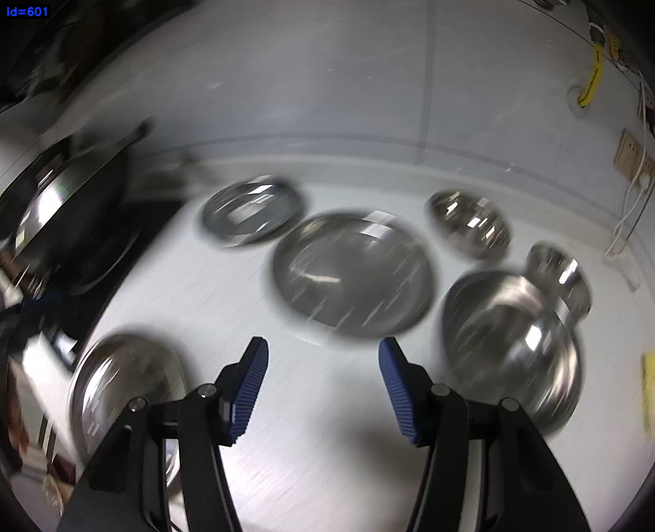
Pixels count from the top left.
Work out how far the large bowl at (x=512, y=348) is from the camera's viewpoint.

Approx. 0.196 metres

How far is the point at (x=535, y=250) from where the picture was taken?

Approx. 0.292 metres

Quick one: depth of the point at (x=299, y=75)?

Approx. 0.288 metres

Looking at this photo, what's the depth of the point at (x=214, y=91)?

Approx. 0.313 metres

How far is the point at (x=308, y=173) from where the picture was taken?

Approx. 0.400 metres

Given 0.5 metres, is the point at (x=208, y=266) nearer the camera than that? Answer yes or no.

Yes

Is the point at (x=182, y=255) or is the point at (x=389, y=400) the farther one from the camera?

The point at (x=182, y=255)

